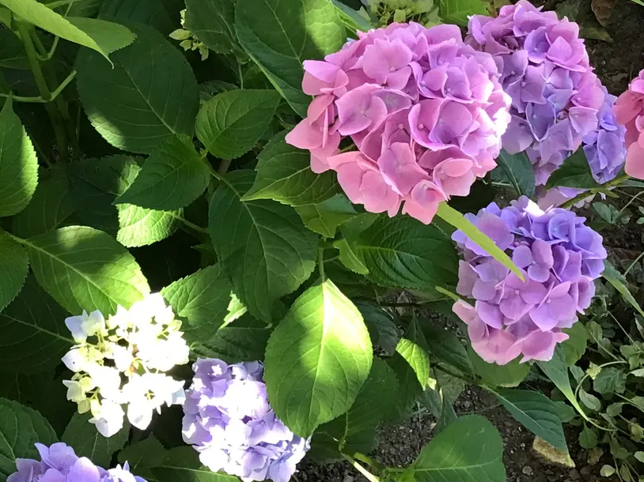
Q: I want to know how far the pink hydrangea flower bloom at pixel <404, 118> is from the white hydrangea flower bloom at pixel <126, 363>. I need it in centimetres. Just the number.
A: 31.6
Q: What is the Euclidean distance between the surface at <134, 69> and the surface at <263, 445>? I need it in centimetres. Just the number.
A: 35.0
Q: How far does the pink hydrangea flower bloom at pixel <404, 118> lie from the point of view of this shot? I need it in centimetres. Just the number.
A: 77.6
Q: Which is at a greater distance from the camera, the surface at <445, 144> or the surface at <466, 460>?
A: surface at <466, 460>
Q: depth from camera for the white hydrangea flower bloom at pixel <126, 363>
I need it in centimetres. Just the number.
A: 92.0
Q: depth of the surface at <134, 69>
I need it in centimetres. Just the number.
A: 98.5
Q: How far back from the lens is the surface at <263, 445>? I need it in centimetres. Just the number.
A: 96.5
